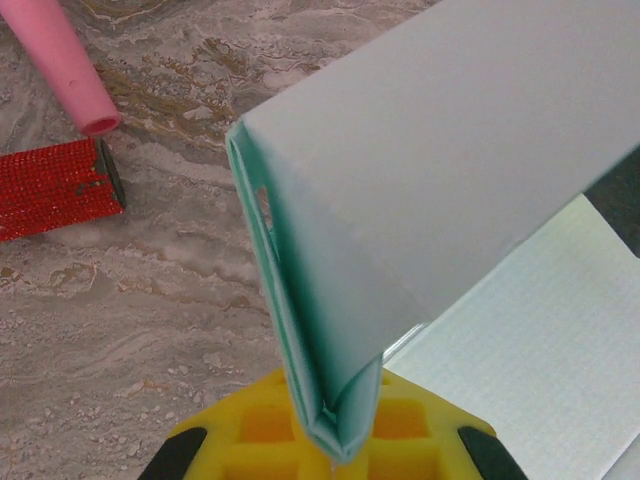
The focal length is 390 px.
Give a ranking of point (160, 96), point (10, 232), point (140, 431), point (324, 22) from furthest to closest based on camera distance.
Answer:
1. point (324, 22)
2. point (160, 96)
3. point (140, 431)
4. point (10, 232)

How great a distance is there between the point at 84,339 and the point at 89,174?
0.086m

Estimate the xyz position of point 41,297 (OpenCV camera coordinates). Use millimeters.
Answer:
(-145, 29, 199)

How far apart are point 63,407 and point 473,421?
21.0 centimetres

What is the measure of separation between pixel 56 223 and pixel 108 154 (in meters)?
0.042

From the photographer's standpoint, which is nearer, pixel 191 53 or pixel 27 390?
pixel 27 390

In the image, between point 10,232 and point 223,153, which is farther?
point 223,153

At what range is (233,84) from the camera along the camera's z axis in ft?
0.794

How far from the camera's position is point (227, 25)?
0.810 ft

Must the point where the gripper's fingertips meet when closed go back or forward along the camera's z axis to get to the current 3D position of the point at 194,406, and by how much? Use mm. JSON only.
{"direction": "forward", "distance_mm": 116}

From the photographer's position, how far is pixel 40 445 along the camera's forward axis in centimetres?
19.0

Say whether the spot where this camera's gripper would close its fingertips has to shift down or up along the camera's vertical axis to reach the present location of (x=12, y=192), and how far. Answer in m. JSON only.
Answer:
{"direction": "up", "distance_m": 0.056}

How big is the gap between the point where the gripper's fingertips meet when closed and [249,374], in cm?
13.9

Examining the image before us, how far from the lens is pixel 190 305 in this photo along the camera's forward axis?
8.53 inches

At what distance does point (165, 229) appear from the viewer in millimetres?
219

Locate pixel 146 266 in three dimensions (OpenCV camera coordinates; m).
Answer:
(-0.098, 0.014, 0.214)

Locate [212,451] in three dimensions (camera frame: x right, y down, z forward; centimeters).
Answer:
(-1.6, 3.1, 5.7)

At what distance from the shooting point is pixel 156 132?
8.90 inches

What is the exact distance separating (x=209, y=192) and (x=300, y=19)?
0.134m

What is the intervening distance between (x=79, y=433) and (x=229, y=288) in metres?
0.102

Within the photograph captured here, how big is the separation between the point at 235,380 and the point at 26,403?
10.1 centimetres

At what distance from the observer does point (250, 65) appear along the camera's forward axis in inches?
9.72

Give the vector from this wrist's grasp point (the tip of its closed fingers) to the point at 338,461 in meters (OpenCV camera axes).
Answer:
(0.001, -0.004, -0.039)

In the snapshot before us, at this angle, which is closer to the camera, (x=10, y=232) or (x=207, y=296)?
(x=10, y=232)

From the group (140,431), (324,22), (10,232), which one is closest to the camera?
(10,232)

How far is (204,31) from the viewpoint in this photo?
242mm

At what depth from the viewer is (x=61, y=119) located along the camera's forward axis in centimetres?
21.4
